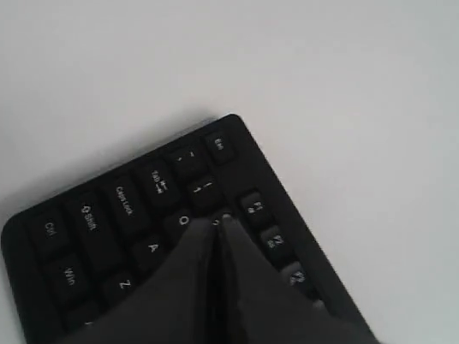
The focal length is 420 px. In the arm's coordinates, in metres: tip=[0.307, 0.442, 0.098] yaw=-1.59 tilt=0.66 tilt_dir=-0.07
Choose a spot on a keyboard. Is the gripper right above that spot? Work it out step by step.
Keyboard: at (79, 251)
Going straight down, the gripper lands at: (200, 277)
Offset right in the image ≈ -0.058 m
Offset up in the image ≈ 0.011 m
Image right, in the arm's axes = (cos(yaw), sin(yaw)) = (cos(-1.59), sin(-1.59)) = (-0.019, -1.000)
Image up, in the arm's axes = (-sin(yaw), cos(yaw)) = (1.000, -0.019)
Move = offset right · image right + offset up · image up = -0.058 · (-0.019, -1.000) + 0.011 · (1.000, -0.019) = (0.012, 0.058) m
New position = tip + move = (0.307, 0.442) + (0.012, 0.058) = (0.319, 0.500) m
Length of the move = √(0.012² + 0.058²) = 0.059 m
Lined up (within 0.02 m)? 0.059 ≥ 0.02, so no
